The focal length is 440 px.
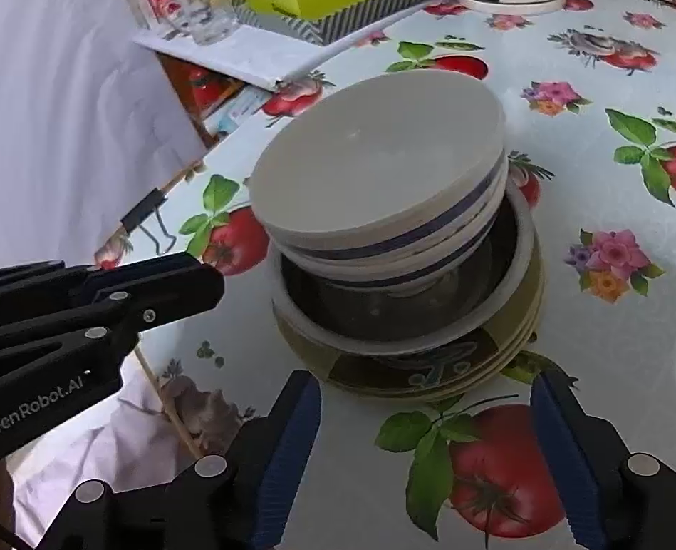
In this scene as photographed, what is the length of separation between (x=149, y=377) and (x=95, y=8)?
38.26 inches

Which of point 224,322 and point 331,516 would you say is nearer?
point 331,516

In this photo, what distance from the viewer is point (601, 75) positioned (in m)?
0.323

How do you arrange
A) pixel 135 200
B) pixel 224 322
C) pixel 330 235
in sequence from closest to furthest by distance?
pixel 330 235
pixel 224 322
pixel 135 200

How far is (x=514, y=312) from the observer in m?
0.193

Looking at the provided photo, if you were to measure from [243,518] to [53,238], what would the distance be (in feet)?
3.979

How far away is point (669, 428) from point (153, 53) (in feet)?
3.953

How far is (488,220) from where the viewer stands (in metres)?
0.161

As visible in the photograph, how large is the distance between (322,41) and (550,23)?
0.902ft

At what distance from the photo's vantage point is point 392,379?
7.58 inches

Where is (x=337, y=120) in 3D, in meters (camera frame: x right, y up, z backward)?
(-0.002, 0.073, -0.199)

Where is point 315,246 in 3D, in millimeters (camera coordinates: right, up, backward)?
(-8, 10, -155)

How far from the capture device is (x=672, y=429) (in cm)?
16.0

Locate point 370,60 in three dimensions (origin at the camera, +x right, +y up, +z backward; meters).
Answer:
(0.027, 0.230, -0.431)

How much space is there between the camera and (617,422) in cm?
17.4

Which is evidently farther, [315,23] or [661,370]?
[315,23]

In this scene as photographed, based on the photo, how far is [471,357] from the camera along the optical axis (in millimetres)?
188

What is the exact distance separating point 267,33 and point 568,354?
592 millimetres

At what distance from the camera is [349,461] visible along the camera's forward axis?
209mm

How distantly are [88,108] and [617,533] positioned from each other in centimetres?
119.2

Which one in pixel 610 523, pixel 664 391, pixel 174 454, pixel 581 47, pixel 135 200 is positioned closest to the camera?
pixel 610 523

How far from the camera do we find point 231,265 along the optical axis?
12.33 inches
